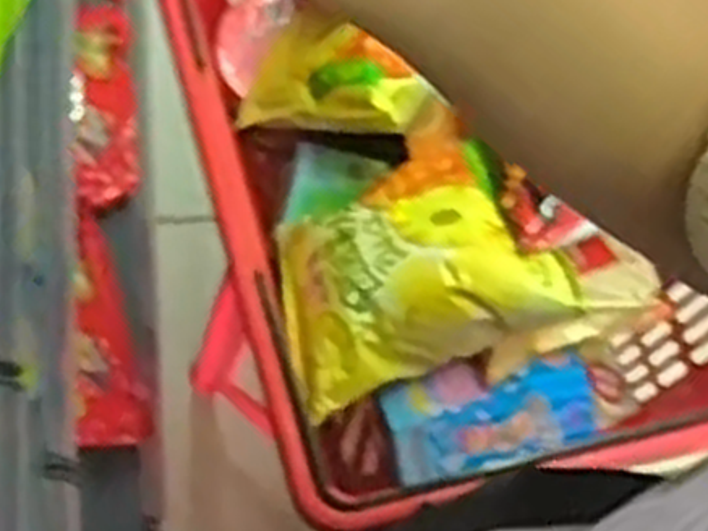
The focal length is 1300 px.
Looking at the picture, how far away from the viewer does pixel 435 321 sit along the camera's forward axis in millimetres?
787

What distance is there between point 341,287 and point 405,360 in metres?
0.06

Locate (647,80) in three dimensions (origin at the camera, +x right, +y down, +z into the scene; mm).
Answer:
(80, -51, 368)

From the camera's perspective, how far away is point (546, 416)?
33.13 inches

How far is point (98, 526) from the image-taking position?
116.1cm

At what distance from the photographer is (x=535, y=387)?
33.07 inches

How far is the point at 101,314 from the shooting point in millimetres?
1247

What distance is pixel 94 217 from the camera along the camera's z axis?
1.29m

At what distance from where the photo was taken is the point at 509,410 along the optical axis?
838 millimetres

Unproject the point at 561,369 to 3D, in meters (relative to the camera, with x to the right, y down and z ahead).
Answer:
(0.128, 0.065, 0.840)

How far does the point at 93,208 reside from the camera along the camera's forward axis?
1.29 metres

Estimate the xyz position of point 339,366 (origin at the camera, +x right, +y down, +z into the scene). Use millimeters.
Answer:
(-10, 62, 796)

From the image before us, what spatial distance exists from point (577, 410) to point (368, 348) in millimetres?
146

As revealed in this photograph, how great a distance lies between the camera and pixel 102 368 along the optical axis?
4.015 feet
